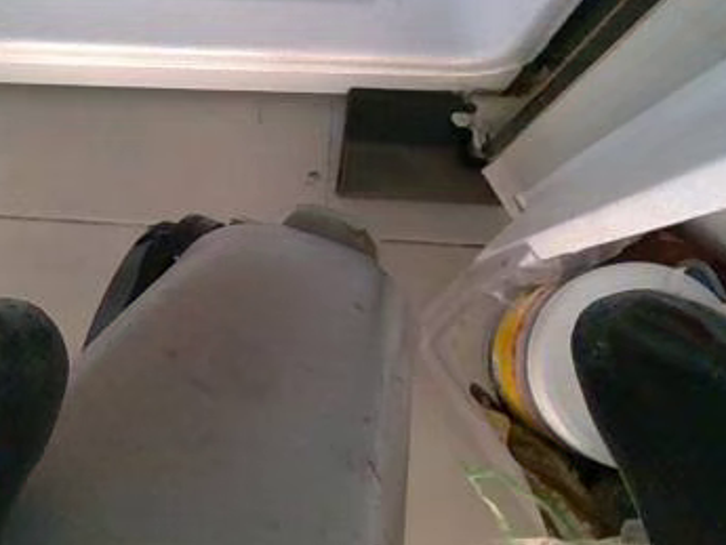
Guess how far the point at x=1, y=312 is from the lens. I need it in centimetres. Looks like 9 centimetres.
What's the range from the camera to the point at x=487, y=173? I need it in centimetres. Depth: 45 centimetres.
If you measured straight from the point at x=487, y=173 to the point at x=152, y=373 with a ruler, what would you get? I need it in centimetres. About 35 centimetres, straight-line.
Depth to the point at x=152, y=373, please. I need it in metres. Depth: 0.12 metres.
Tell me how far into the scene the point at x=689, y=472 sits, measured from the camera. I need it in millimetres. 85 millimetres.
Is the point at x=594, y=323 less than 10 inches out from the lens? yes
